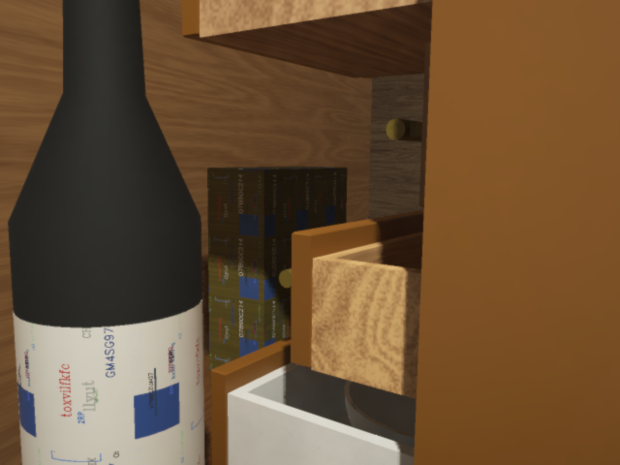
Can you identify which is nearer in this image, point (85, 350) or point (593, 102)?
point (593, 102)

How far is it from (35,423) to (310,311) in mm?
133

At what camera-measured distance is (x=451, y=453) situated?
226 millimetres

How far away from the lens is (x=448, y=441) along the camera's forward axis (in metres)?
0.23

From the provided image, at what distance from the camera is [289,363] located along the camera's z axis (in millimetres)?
379

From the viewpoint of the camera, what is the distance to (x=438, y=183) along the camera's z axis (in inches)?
8.56

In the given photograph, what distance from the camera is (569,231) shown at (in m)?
0.19

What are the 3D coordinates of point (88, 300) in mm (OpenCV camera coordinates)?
(-80, 25, 202)

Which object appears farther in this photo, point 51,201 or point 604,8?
point 51,201

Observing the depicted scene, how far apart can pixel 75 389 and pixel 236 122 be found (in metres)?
0.53

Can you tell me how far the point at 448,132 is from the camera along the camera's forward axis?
0.21 metres

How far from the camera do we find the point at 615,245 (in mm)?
184

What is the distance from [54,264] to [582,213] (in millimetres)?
186

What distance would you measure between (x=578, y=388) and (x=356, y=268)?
110 millimetres

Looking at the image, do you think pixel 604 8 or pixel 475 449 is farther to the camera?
pixel 475 449

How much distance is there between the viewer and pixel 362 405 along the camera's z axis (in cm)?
38.1

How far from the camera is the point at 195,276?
0.761ft

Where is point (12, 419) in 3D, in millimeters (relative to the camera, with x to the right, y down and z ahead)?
(-226, 142, 422)

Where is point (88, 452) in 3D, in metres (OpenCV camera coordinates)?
(-0.083, 0.083, 0.210)

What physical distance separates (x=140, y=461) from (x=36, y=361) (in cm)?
5.5
